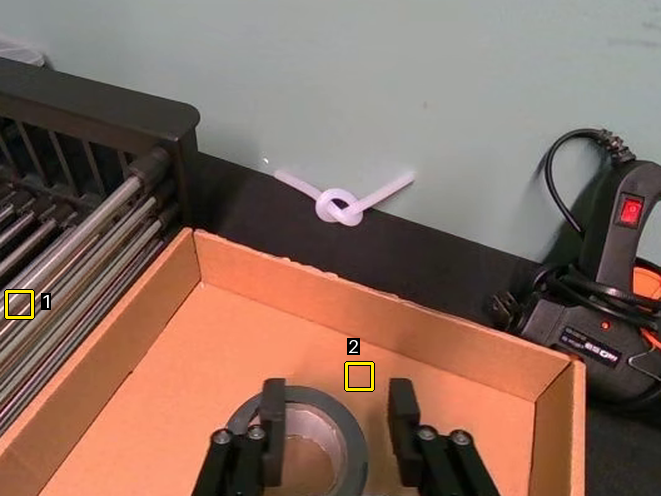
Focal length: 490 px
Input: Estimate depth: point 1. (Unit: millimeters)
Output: 178 mm.
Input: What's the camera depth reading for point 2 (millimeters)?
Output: 251 mm.
